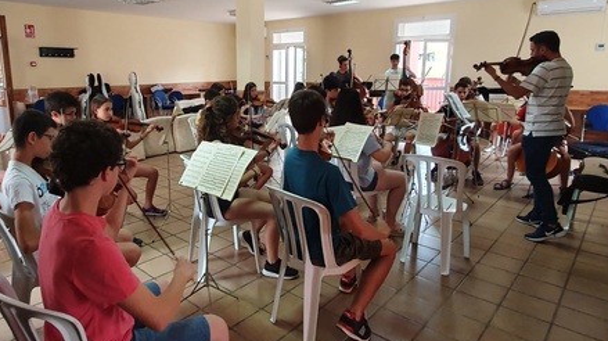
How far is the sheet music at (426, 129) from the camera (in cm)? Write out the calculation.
Opposite edges: (433, 112), (425, 146)
Actual size ≈ 27.4 cm
Size in pixels = √((433 - 425)² + (146 - 112)²) = 35 px
Focal length ≈ 390 px
Distance from the camera = focal length × actual size / size in pixels = 390 × 27.4 / 35 = 305.3 cm
